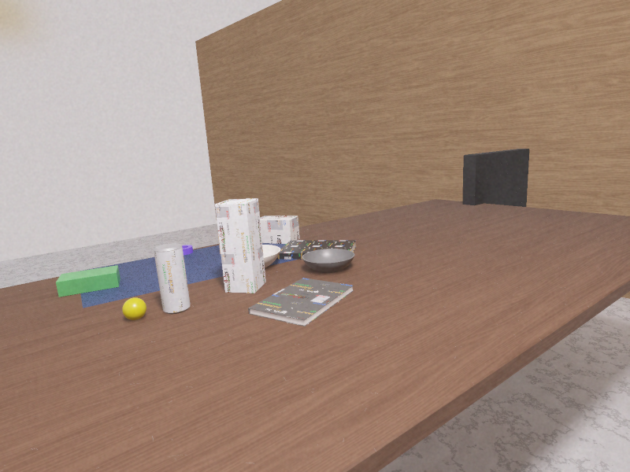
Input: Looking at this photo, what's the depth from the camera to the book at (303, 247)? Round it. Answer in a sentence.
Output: From the lens, the book at (303, 247) is about 1.18 metres away.
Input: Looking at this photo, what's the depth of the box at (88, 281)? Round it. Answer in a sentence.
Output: From the lens, the box at (88, 281) is about 0.96 metres away.
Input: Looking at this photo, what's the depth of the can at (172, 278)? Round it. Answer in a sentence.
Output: From the lens, the can at (172, 278) is about 0.79 metres away.
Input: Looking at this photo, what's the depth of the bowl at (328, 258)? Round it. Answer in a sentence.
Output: From the lens, the bowl at (328, 258) is about 1.07 metres away.
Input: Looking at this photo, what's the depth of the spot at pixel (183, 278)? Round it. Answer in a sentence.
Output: From the lens, the spot at pixel (183, 278) is about 0.80 metres away.
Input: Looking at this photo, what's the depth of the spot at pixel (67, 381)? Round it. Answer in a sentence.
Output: From the lens, the spot at pixel (67, 381) is about 0.59 metres away.
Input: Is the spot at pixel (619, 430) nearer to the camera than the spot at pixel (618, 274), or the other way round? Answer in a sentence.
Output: Of the spot at pixel (618, 274) and the spot at pixel (619, 430), the shallower in depth is the spot at pixel (618, 274).
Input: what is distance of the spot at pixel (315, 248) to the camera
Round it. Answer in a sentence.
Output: In camera coordinates, the spot at pixel (315, 248) has a depth of 1.16 metres.
